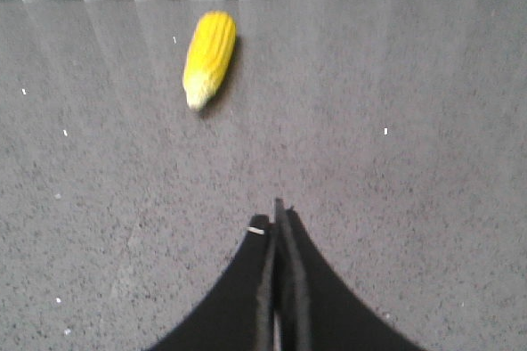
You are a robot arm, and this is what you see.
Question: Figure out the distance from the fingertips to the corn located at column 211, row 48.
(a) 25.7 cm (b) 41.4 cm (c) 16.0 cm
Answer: b

